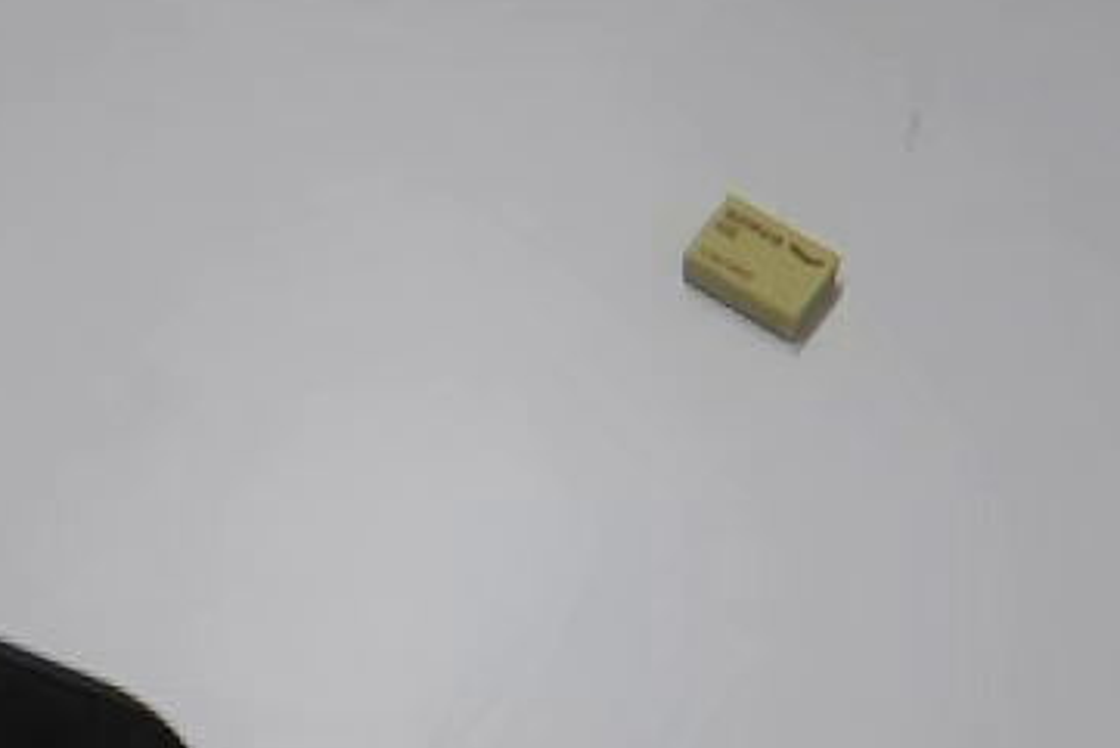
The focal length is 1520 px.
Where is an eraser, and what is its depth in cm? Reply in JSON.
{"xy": [770, 274], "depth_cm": 35.7}
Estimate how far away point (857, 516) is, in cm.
34.7
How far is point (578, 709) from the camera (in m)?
0.328
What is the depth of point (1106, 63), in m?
0.397
